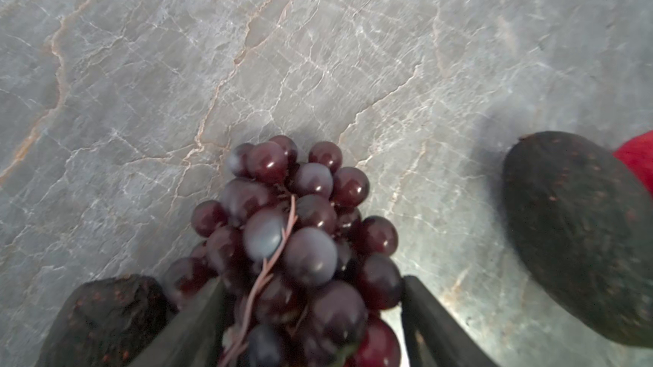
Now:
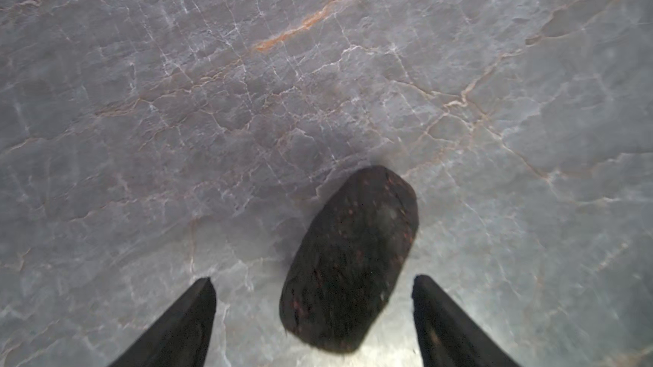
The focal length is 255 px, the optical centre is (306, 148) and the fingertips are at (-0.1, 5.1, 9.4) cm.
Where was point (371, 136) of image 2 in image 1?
[123, 230]
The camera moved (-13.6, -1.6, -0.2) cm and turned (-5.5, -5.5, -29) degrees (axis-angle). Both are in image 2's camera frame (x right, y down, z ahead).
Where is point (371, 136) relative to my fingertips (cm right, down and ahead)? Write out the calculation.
In image 1: (123, 230)
Lens distortion: small
Without the rotation = (123, 230) rotated by (5.5, 5.5, 29) degrees = (149, 115)
Disparity in x = 149 - 371 = -222 px
Pixels from centre = 149 - 306 = -157 px
Depth = (focal length * move right - pixels from centre * move ahead) / disparity = (255 * (-13.6) - (-157) * (-0.2)) / (-222) = (-3468 - 31.4) / (-222) = -3499.4 / (-222) = 15.8 cm
Right of the camera = (x - centre x) * depth / focal length = (371 - 306) * 15.8 / 255 = 4.0 cm
Down from the camera = (y - centre y) * depth / focal length = (136 - 148) * 15.8 / 255 = -0.7 cm
Offset = (right, down, depth) - fingertips = (4.0, -0.7, 15.8) - (-0.1, 5.1, 9.4) = (4.1, -5.8, 6.4) cm
Would the fingertips close on that exact spot? no
